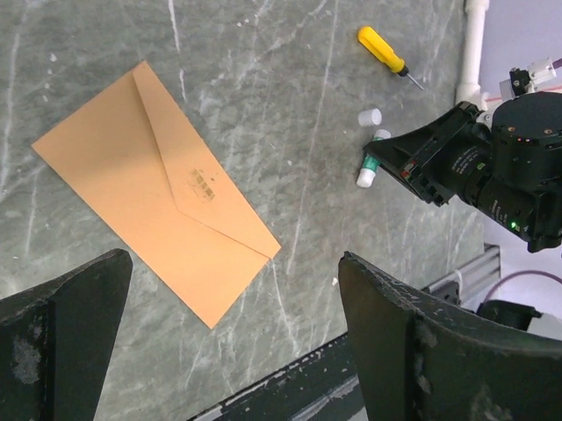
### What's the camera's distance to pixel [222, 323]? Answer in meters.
about 0.367 m

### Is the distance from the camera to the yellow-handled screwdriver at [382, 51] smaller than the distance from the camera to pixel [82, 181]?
no

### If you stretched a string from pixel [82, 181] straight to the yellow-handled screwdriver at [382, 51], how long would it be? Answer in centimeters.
about 39.2 cm

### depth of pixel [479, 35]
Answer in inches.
about 24.9 in

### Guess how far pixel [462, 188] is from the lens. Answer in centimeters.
about 38.6 cm

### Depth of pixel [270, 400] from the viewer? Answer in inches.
about 16.2 in

